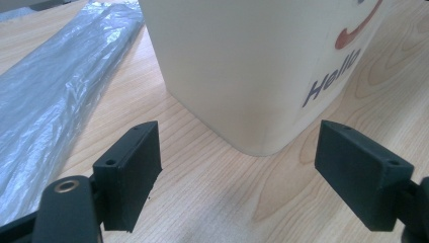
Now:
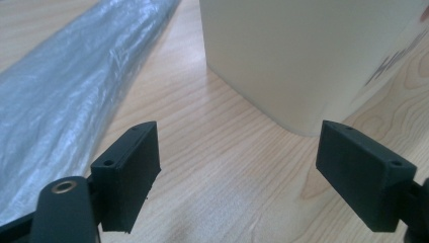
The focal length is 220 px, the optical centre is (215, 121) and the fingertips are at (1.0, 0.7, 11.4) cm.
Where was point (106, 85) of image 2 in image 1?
[62, 120]
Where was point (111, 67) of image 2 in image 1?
[67, 101]
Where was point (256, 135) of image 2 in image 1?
[212, 158]
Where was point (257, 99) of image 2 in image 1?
[212, 123]
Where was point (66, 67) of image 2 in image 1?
[21, 104]
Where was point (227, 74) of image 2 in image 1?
[184, 99]
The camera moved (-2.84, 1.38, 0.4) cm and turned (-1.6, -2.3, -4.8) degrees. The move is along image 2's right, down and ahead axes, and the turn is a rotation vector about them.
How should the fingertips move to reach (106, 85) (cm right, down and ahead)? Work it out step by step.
Same point in image 1: (62, 120)
Lens distortion: small
Without the rotation = (62, 120) rotated by (1.6, 2.3, 4.8) degrees = (75, 102)
Parallax in x = 75 - 106 = -31 px
Pixels from centre = 75 - 215 = -140 px
Depth = (focal length * move right - pixels from centre * move ahead) / parallax = (220 * (-2.84) - (-140) * 0.4) / (-31) = (-624.8 - (-56)) / (-31) = -568.8 / (-31) = 18.3 cm
Right of the camera = (x - centre x) * depth / focal length = (106 - 215) * 18.3 / 220 = -9.1 cm
Down from the camera = (y - centre y) * depth / focal length = (85 - 121) * 18.3 / 220 = -3.0 cm
From the fingertips = (right, down, depth) - fingertips = (-9.1, -3.0, 18.3) - (1.0, 0.7, 11.4) = (-10.1, -3.7, 6.9) cm
Between the fingers? no
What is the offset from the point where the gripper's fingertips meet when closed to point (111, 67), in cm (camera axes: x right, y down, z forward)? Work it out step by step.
Same point in image 1: (67, 101)
Lens distortion: small
Without the rotation = (67, 101) rotated by (1.6, 2.3, 4.8) degrees = (81, 84)
Parallax in x = 81 - 111 = -30 px
Pixels from centre = 81 - 215 = -134 px
Depth = (focal length * move right - pixels from centre * move ahead) / parallax = (220 * (-2.84) - (-134) * 0.4) / (-30) = (-624.8 - (-53.6)) / (-30) = -571.2 / (-30) = 19.0 cm
Right of the camera = (x - centre x) * depth / focal length = (111 - 215) * 19.0 / 220 = -9.0 cm
Down from the camera = (y - centre y) * depth / focal length = (67 - 121) * 19.0 / 220 = -4.7 cm
From the fingertips = (right, down, depth) - fingertips = (-9.0, -4.7, 19.0) - (1.0, 0.7, 11.4) = (-10.0, -5.4, 7.6) cm
Between the fingers? no
